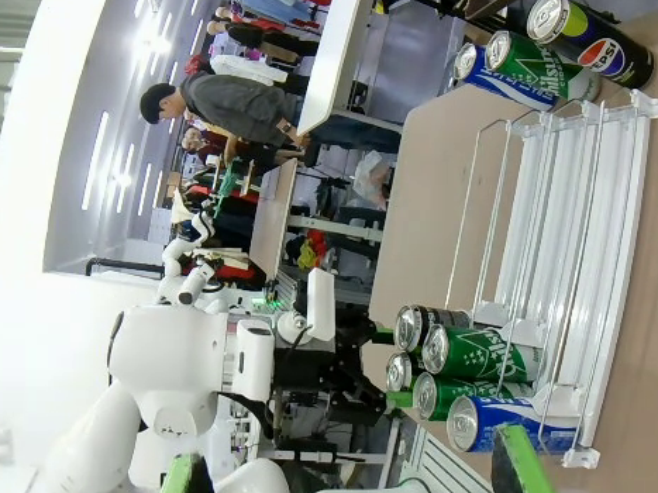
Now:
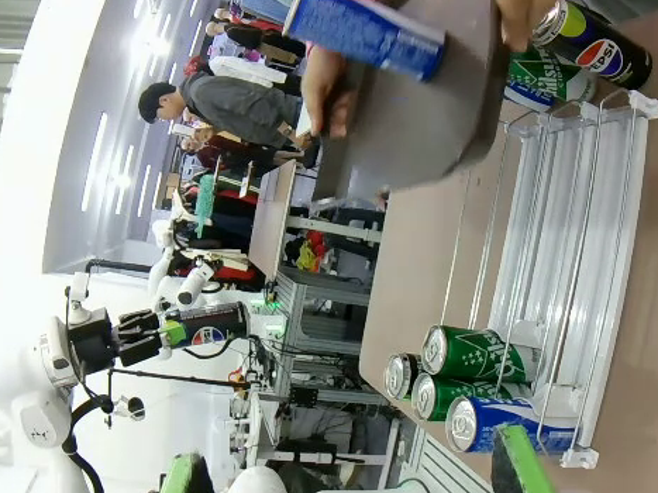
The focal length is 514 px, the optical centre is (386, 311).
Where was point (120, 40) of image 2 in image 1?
[121, 39]
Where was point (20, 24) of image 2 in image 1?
[21, 23]
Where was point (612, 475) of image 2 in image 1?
[612, 475]
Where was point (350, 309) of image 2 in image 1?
[350, 308]
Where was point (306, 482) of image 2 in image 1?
[306, 481]
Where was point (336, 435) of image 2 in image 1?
[336, 435]
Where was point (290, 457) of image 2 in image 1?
[291, 455]
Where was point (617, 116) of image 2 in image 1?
[619, 115]
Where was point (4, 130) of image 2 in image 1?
[5, 129]
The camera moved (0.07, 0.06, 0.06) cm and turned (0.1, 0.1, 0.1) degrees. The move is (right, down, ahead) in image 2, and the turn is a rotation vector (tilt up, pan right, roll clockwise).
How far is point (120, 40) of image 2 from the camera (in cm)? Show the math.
In image 1: (121, 39)
Lens distortion: too large to triangulate
Estimated depth ≈ 365.6 cm
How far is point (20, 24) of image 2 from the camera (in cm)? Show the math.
In image 1: (21, 23)
Lens distortion: too large to triangulate
Estimated depth ≈ 298.2 cm
